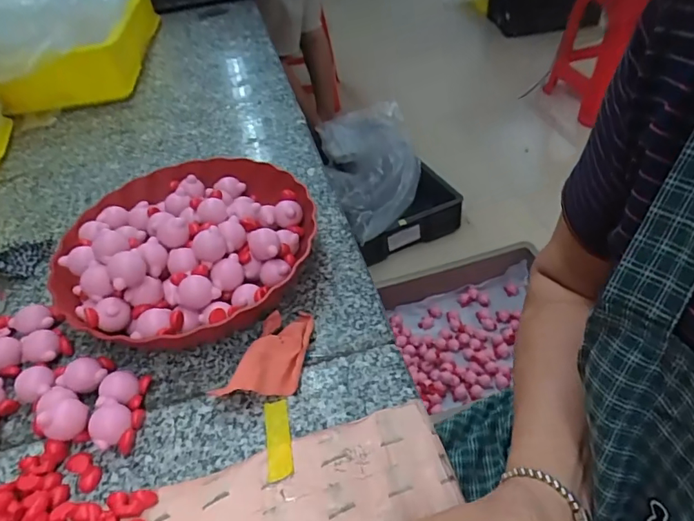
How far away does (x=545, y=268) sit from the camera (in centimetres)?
40.8

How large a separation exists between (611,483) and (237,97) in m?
0.733

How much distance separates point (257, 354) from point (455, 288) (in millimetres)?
1063

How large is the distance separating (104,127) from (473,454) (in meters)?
0.722

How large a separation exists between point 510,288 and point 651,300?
3.935 ft

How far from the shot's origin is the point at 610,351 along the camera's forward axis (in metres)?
0.259

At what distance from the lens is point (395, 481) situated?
32.4cm

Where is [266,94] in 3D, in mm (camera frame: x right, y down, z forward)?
(-130, -270, 796)

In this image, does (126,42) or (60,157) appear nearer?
(60,157)

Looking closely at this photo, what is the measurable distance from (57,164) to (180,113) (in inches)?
7.70

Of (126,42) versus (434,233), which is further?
(434,233)

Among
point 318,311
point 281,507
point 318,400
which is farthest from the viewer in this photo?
point 318,311

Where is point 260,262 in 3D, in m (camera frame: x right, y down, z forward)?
(-0.081, 0.002, 0.459)

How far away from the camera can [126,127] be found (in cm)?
76.7

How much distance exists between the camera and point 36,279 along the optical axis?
53.0 centimetres

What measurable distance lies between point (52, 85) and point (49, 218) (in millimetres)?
338

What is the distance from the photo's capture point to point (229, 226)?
466 millimetres

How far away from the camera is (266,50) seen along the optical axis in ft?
3.128

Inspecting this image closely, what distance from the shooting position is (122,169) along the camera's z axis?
2.199 feet

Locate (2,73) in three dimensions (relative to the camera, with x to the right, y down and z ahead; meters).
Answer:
(-0.563, -0.306, 0.801)

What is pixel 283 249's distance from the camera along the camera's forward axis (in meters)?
0.467

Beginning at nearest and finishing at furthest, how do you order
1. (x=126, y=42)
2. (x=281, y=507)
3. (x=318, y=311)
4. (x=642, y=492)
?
(x=642, y=492)
(x=281, y=507)
(x=318, y=311)
(x=126, y=42)
